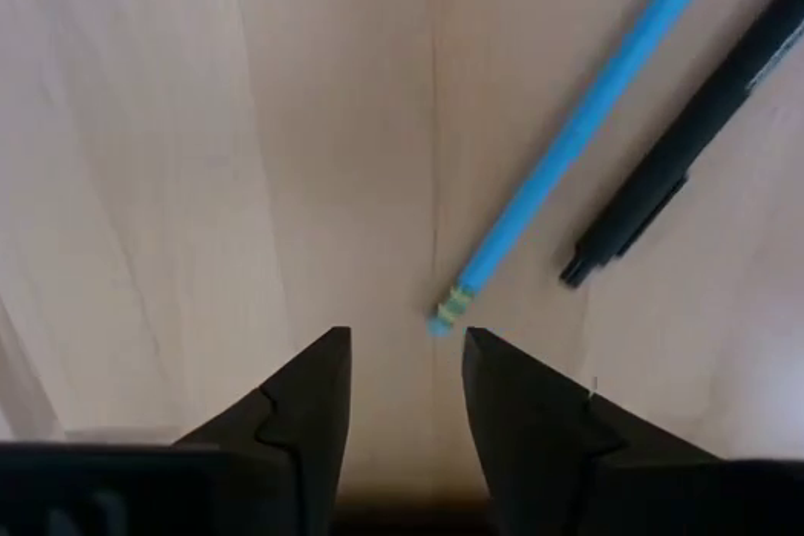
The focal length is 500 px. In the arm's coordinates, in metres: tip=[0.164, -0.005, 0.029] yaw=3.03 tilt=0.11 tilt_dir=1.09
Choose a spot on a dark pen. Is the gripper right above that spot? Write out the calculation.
Dark pen: at (653, 184)
Spot straight below the gripper: (396, 258)
Error right in the image ≈ 0.070 m
Error up in the image ≈ 0.025 m
Image right, in the arm's axes = (cos(yaw), sin(yaw)) = (cos(3.03), sin(3.03)) = (-0.994, 0.111)
Image up, in the arm's axes = (-sin(yaw), cos(yaw)) = (-0.111, -0.994)
Move = error right · image right + error up · image up = 0.070 · (-0.994, 0.111) + 0.025 · (-0.111, -0.994) = (-0.072, -0.017) m
Goal = tip + move = (0.164, -0.005) + (-0.072, -0.017) = (0.092, -0.022) m
Length of the move = √((-0.072)² + (-0.017)²) = 0.074 m
Lined up (within 0.02 m)? 0.074 ≥ 0.02, so no
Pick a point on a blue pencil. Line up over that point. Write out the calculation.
Blue pencil: at (524, 204)
Spot straight below the gripper: (396, 258)
Error right in the image ≈ 0.036 m
Error up in the image ≈ 0.018 m
Image right, in the arm's axes = (cos(yaw), sin(yaw)) = (cos(3.03), sin(3.03)) = (-0.994, 0.111)
Image up, in the arm's axes = (-sin(yaw), cos(yaw)) = (-0.111, -0.994)
Move = error right · image right + error up · image up = 0.036 · (-0.994, 0.111) + 0.018 · (-0.111, -0.994) = (-0.038, -0.014) m
Goal = tip + move = (0.164, -0.005) + (-0.038, -0.014) = (0.126, -0.019) m
Length of the move = √((-0.038)² + (-0.014)²) = 0.040 m
Already lined up (within 0.02 m)? 0.040 ≥ 0.02, so no
